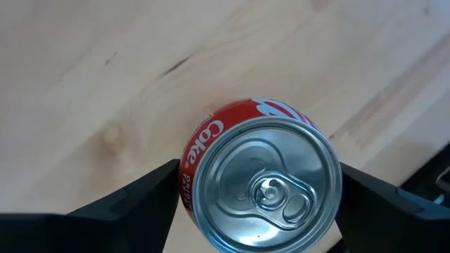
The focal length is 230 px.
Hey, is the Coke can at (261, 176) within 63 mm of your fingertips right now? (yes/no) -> yes
